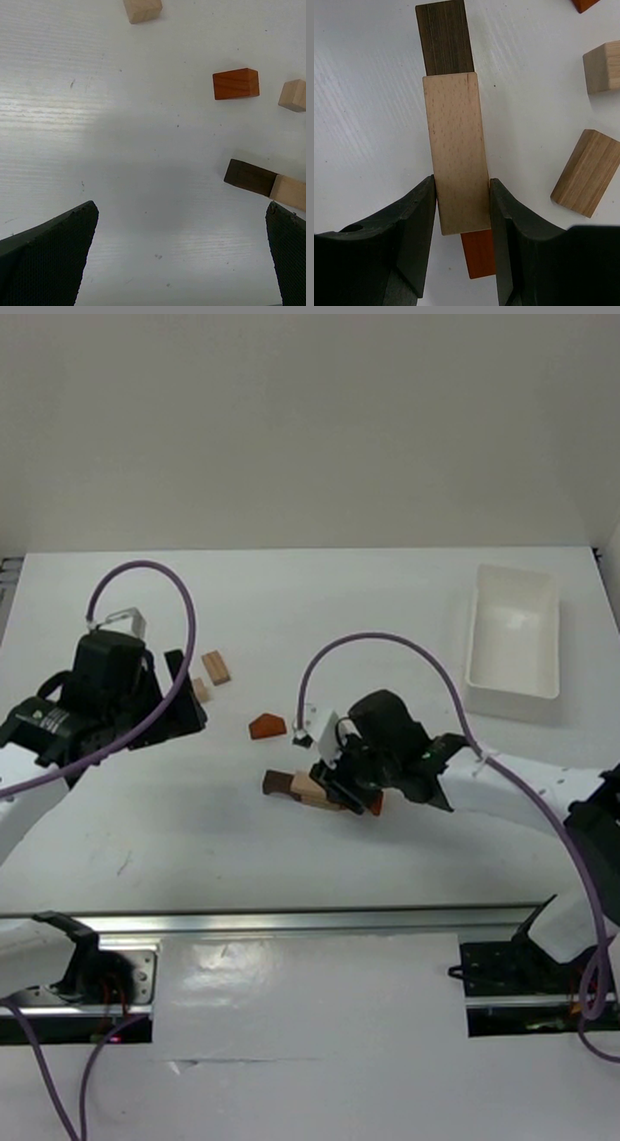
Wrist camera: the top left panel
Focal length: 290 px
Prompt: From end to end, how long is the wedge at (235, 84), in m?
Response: 0.050 m

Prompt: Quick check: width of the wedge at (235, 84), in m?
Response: 0.031 m

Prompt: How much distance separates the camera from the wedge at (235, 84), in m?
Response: 0.322 m

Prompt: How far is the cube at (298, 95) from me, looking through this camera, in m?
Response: 0.336 m

